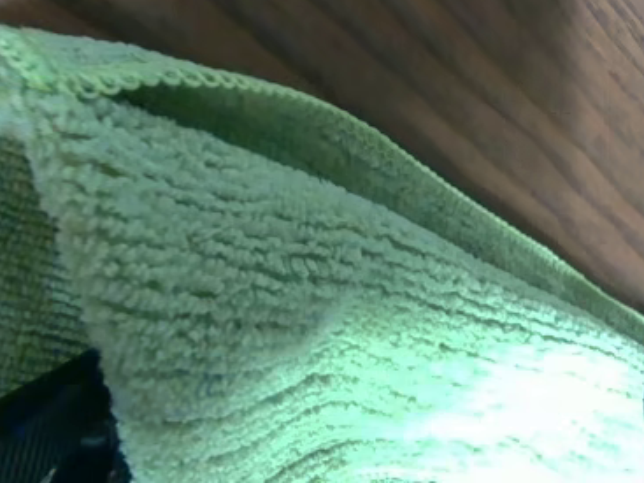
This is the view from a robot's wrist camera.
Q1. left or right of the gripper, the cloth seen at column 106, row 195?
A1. left

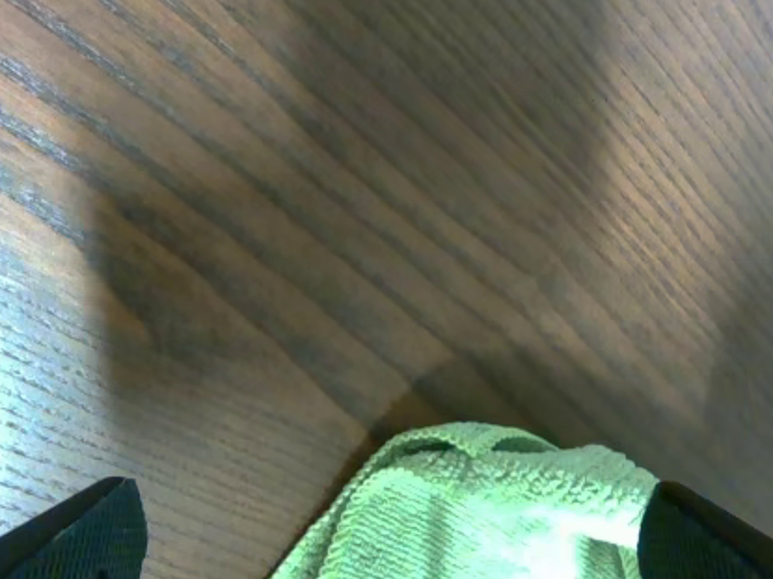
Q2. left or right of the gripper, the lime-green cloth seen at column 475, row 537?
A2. right

